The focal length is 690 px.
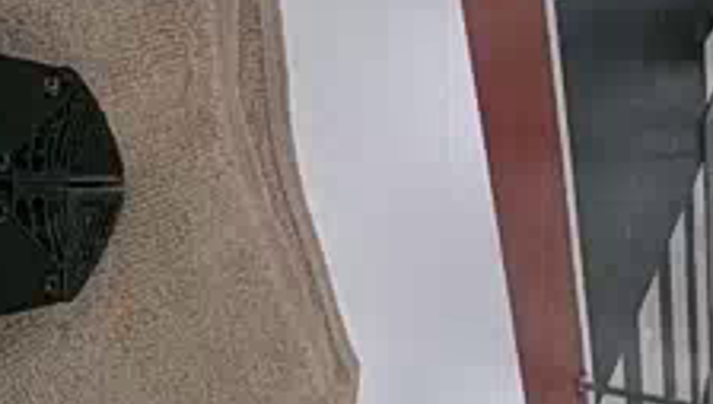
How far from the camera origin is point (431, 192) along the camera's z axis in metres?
0.377

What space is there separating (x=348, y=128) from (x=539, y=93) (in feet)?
8.568

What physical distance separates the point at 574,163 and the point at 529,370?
969 millimetres

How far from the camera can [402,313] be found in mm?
358

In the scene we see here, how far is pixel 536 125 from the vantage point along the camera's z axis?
278.2 cm

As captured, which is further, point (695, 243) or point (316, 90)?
point (695, 243)

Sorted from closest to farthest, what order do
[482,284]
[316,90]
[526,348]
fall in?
[316,90]
[482,284]
[526,348]

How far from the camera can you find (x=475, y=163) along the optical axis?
41.8 cm

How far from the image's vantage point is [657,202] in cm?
455.0

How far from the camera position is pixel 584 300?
11.088 feet

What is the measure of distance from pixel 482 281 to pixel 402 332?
0.094m

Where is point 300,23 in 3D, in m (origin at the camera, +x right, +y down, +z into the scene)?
(-0.023, -0.074, 0.282)

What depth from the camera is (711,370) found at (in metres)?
6.503

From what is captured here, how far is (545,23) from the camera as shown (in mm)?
2807

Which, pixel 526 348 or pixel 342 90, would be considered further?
pixel 526 348

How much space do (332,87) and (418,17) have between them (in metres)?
0.083

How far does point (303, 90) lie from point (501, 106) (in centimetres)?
230.6

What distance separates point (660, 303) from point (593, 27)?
229.3 cm

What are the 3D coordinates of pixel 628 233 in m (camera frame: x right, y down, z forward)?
(1.568, 0.182, 3.990)

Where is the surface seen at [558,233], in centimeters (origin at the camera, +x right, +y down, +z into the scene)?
(88.9, 13.8, 304.9)

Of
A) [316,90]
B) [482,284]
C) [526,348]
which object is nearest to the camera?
[316,90]

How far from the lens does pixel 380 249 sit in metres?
0.339
